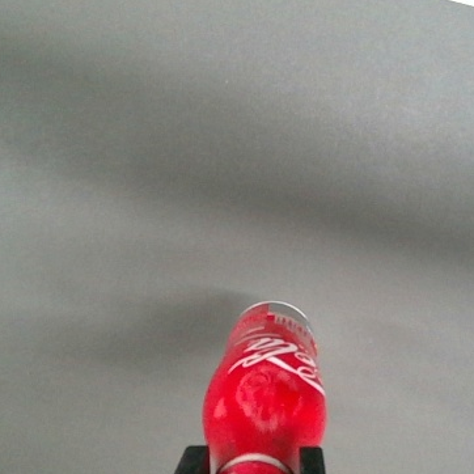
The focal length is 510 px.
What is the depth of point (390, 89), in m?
0.396
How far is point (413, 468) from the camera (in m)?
0.456
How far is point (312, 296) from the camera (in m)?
0.426
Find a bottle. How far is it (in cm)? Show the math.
Location: (261, 394)
Endpoints: (206, 440), (321, 440)
Apparent size = 321 - 206 = 115 px
Real size: about 4.1 cm
Depth = focal length * real size / apparent size = 510 * 4.1 / 115 = 18.2 cm
